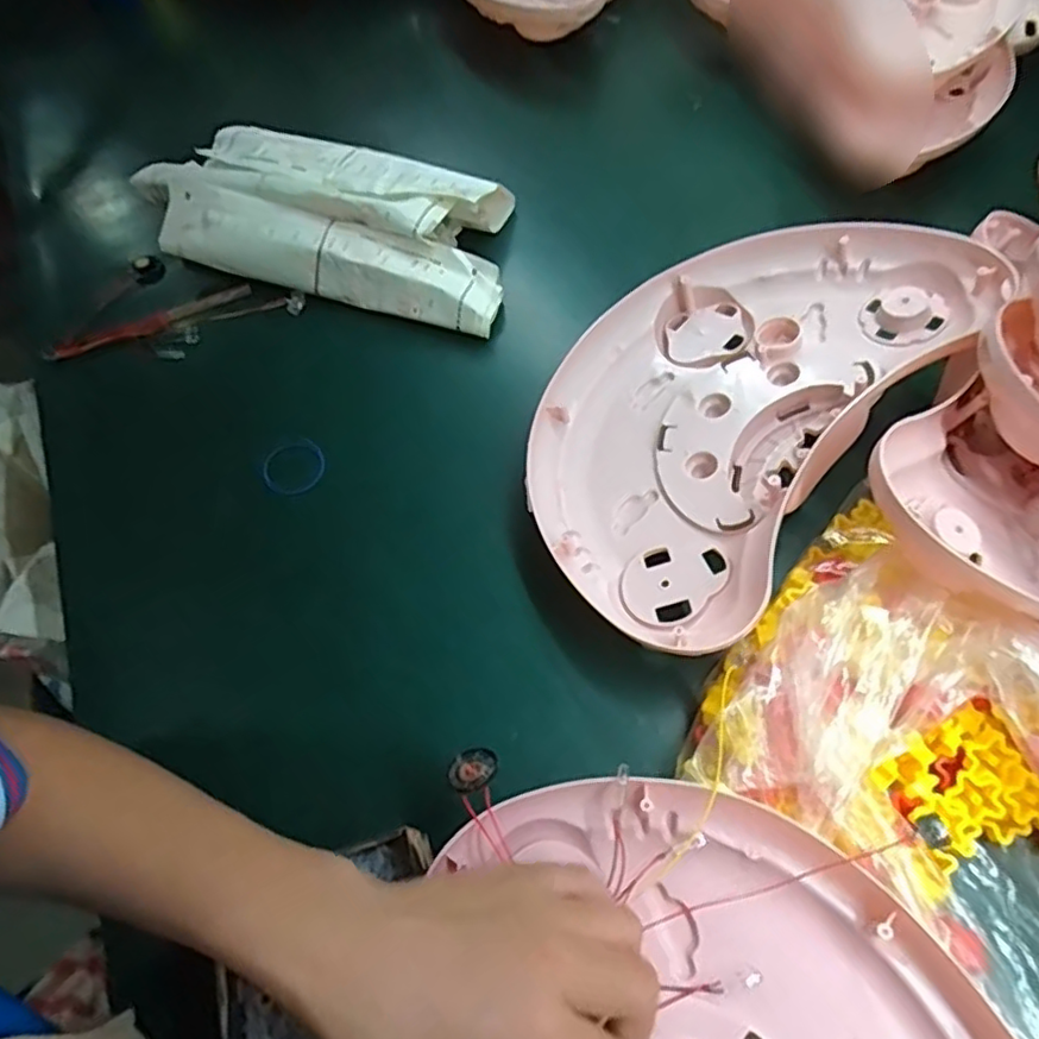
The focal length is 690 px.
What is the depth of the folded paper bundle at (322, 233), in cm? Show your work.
Endpoints: (129, 180), (498, 271)
True size ≈ 32.9 cm
Size in the image = √((498 − 129)² + (271 − 180)²) = 380 px
Depth = focal length × true size / size in the image = 690 × 32.9 / 380 = 59.7 cm
